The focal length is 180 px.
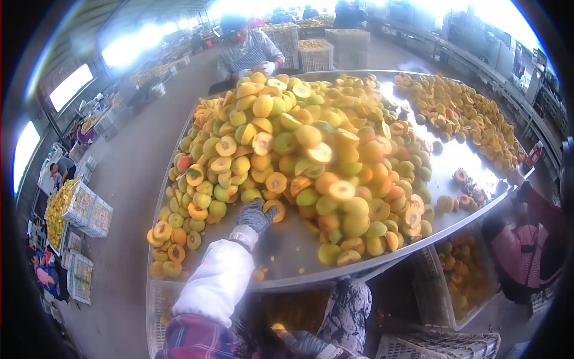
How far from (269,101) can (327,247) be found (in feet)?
1.347

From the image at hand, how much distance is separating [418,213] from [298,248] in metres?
0.352

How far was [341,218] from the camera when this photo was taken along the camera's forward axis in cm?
45.6

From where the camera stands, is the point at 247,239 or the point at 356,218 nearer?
the point at 247,239

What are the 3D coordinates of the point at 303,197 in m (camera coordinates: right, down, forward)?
(0.020, 0.031, 0.489)

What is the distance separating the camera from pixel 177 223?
509 mm

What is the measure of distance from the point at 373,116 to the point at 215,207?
637mm

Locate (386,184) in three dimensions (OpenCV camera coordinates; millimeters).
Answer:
(236, -4, 436)

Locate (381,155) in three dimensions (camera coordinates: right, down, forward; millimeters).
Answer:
(249, -86, 491)

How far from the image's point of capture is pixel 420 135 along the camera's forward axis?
2.370 ft

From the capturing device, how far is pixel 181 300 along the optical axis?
0.653 feet

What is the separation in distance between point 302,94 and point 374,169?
1.040 ft

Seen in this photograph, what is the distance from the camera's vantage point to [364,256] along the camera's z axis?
1.372 feet

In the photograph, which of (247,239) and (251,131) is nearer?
(247,239)

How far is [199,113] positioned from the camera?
812 millimetres

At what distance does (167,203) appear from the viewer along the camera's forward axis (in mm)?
580

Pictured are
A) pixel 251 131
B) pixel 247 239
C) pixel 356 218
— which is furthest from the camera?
pixel 251 131

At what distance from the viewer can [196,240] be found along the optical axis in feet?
1.726

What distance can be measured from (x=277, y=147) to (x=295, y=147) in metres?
0.050

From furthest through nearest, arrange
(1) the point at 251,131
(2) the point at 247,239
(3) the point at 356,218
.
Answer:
1. (1) the point at 251,131
2. (3) the point at 356,218
3. (2) the point at 247,239

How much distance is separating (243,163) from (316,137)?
0.716 feet

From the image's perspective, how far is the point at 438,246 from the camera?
1.916ft
